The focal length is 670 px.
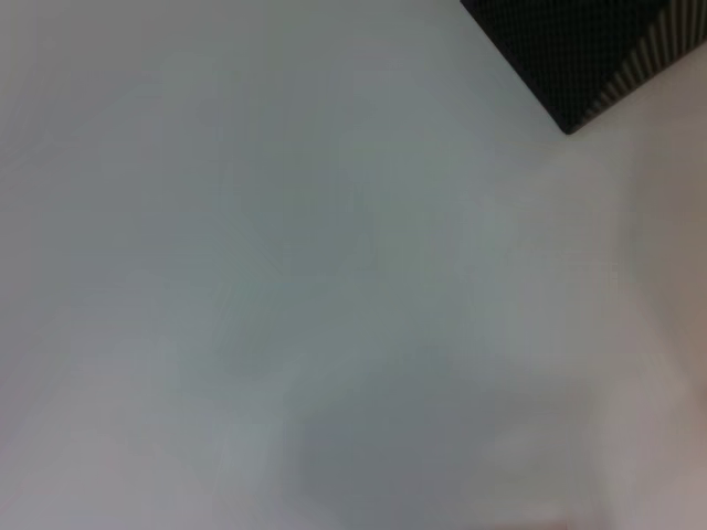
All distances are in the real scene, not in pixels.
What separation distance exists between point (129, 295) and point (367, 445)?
86mm

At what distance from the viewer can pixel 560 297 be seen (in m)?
0.205

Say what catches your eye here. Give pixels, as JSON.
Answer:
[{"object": "black mesh pen holder", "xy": [574, 45]}]

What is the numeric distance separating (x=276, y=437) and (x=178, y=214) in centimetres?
7.6

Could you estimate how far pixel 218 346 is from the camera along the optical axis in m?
0.204

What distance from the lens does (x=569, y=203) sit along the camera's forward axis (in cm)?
21.0

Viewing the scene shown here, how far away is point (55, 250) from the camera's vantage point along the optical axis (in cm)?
21.0

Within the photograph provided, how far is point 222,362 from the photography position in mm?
203

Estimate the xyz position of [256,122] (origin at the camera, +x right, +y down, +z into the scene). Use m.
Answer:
(-0.034, -0.047, 0.217)

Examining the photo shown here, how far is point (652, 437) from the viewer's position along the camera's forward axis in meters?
0.197

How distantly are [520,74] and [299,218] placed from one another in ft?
0.277

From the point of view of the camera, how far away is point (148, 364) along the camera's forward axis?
20.4cm

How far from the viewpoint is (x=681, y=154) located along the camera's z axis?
0.212 meters

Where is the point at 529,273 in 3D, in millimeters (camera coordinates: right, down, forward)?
(52, 2, 206)

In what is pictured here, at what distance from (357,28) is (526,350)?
4.63 inches
